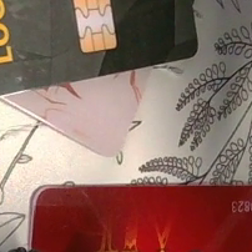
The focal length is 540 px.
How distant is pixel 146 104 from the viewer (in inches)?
4.55

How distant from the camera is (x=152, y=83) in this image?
4.57 inches

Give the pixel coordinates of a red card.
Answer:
[216,249]

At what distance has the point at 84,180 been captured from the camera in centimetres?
10.7

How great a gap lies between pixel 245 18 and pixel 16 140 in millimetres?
68

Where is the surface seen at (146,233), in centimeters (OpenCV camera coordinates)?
(0.4, 2.3, 11.7)

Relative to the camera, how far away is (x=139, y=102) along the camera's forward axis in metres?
0.114

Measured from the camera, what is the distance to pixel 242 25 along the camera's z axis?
0.438 feet

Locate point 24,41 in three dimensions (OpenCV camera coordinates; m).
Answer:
(-0.018, -0.015, 0.095)

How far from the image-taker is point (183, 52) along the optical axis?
11.9cm

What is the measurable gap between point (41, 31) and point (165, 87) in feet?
0.109

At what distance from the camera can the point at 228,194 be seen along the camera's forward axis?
132 millimetres

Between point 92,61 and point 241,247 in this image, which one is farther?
point 241,247

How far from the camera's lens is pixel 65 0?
0.099 meters

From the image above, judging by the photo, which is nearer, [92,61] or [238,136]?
[92,61]

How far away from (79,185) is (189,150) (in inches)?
1.18
